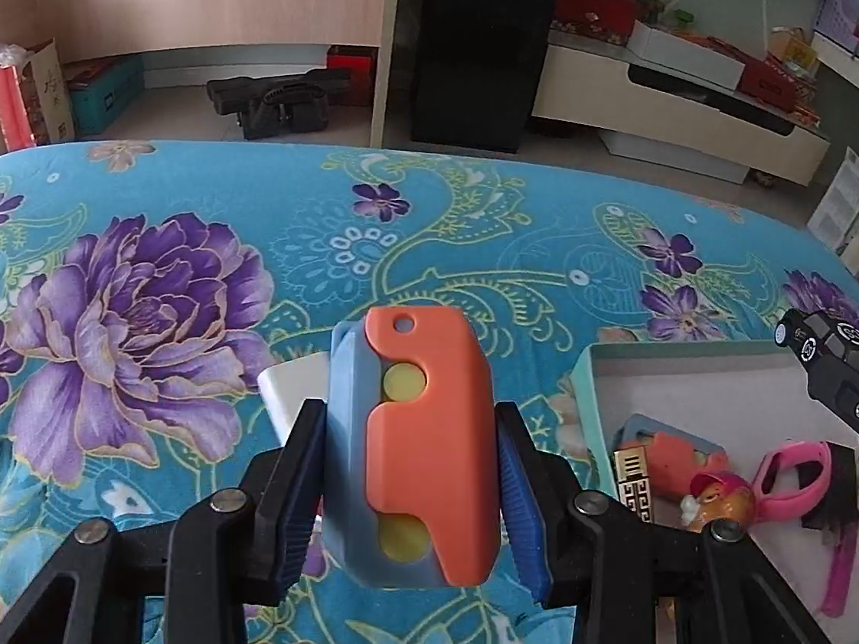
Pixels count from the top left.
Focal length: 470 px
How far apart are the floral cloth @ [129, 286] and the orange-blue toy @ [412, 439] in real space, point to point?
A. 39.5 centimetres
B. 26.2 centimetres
B.
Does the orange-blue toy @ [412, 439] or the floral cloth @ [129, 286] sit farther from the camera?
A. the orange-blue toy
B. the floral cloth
B.
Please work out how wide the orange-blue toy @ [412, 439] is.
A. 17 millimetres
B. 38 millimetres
B.
